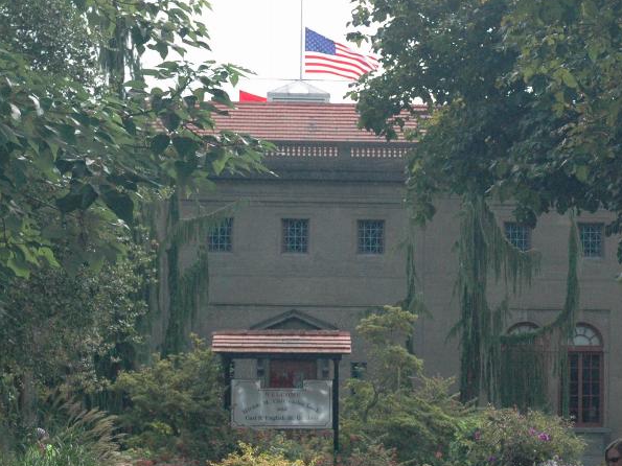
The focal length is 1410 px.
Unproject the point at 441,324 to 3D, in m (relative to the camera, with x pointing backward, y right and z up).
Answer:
(-43.72, 4.06, -2.84)

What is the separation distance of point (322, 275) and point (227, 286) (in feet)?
9.87

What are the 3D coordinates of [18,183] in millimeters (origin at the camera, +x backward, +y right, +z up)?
(-9019, -1832, 308)

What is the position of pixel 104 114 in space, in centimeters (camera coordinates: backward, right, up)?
(-1026, -147, 85)

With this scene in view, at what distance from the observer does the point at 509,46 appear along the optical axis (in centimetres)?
1561

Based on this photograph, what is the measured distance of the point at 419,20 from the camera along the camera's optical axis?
59.1 feet

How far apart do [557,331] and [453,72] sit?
84.8 feet

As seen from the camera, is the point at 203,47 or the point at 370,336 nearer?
the point at 203,47

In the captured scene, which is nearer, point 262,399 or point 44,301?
point 44,301

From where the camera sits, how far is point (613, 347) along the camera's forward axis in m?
44.7

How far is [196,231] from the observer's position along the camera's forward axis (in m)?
41.8

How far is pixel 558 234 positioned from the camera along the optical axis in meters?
44.2

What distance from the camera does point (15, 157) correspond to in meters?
9.19

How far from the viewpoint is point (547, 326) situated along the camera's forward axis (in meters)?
42.0

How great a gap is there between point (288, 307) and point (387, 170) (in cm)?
539

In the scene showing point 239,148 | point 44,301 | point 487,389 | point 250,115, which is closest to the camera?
point 239,148

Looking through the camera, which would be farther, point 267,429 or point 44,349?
point 267,429

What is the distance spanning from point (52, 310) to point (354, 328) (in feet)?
91.4

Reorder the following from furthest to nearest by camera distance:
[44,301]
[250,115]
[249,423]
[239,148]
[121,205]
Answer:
[250,115] > [249,423] > [44,301] > [239,148] > [121,205]

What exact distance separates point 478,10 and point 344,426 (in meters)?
15.7

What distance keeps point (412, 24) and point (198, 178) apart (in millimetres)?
8038

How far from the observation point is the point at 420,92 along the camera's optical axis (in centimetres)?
1803

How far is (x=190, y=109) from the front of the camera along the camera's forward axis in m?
11.0
